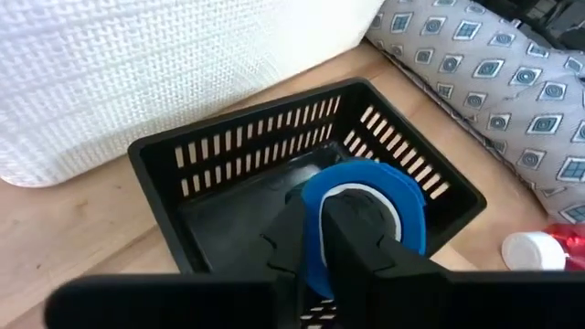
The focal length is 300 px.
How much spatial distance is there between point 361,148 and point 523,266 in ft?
0.427

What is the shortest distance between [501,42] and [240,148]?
0.771 ft

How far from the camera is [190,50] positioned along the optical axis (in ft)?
0.526

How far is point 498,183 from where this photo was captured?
0.257 meters

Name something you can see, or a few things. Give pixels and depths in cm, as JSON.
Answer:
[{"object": "blue tub", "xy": [412, 217], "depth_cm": 10.4}, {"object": "black tray", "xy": [228, 150], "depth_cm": 17.0}]

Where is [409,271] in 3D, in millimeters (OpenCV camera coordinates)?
(23, 21, 58)

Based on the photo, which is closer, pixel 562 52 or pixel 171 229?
pixel 171 229

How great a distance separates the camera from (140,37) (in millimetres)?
134

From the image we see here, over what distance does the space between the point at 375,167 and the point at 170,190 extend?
11.1cm

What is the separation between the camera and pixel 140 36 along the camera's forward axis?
0.438 feet

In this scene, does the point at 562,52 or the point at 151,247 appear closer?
the point at 151,247

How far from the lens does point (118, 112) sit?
0.157 metres

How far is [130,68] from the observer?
0.466ft

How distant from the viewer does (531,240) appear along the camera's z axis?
0.192 m

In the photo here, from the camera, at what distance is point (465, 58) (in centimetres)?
25.6

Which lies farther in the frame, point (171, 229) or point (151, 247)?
point (151, 247)

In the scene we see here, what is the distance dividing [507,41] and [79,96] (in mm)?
306

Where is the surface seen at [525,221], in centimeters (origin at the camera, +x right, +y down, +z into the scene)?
(18.9, 4.7, 23.8)
